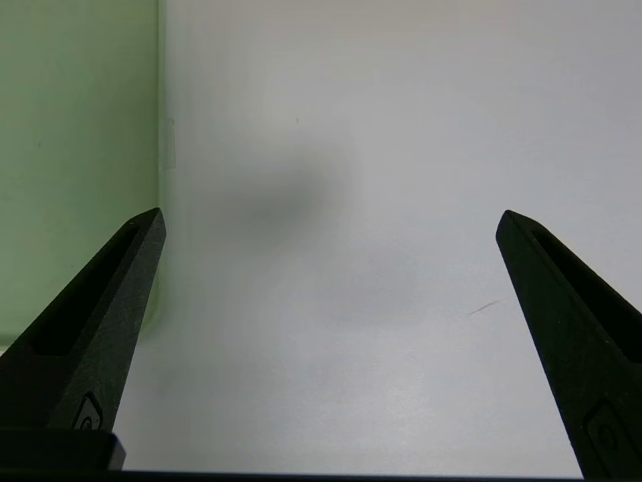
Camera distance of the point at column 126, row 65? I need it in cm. Approximately 26.5 cm.
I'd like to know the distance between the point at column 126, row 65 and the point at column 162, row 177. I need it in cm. Somewhere around 7.5 cm.
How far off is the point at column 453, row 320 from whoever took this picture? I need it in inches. I'd say 10.9 in.
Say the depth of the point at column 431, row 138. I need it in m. 0.280 m or so.
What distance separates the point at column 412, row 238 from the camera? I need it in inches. The depth is 10.9 in.
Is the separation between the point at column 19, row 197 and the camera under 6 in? no
